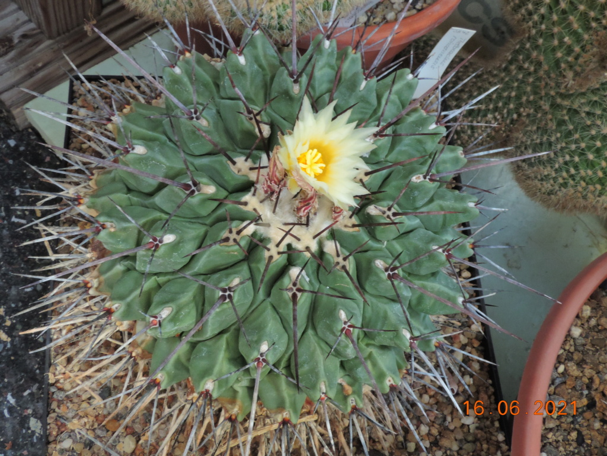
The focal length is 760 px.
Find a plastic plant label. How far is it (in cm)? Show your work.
Pixel: (441, 58)
Edges: (413, 98), (463, 28)
Size in pixels = √((463 − 413)² + (98 − 28)²) = 86 px
True size ≈ 4.5 cm
Depth = focal length × true size / size in pixels = 760 × 4.5 / 86 = 39.8 cm
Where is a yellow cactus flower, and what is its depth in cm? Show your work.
Pixel: (326, 154)
Edges: (304, 97), (350, 205)
Size in pixels = √((350 − 304)² + (205 − 97)²) = 117 px
True size ≈ 4.0 cm
Depth = focal length × true size / size in pixels = 760 × 4.0 / 117 = 26.0 cm
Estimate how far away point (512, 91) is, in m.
0.42
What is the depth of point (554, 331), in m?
0.37
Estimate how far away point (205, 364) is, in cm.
29.7
